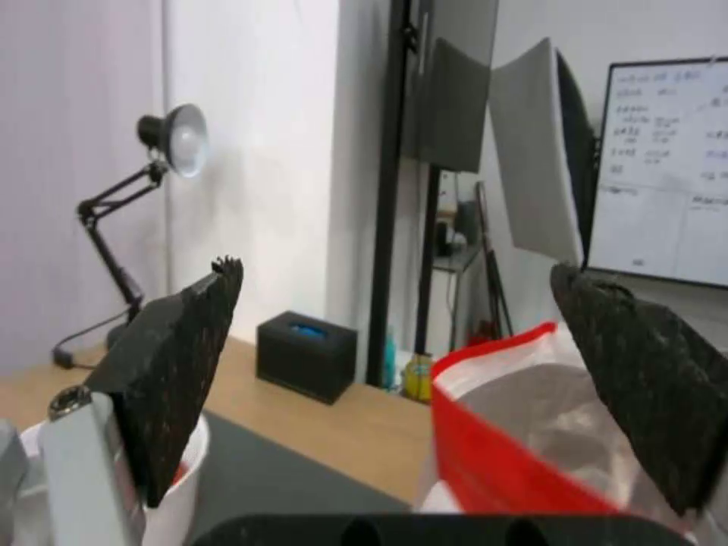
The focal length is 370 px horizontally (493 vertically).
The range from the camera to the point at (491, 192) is 2777mm.
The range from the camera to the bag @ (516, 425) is 343mm.
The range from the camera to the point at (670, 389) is 80mm.
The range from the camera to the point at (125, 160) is 1070mm.
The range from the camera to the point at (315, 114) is 852mm.
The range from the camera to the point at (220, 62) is 931mm.
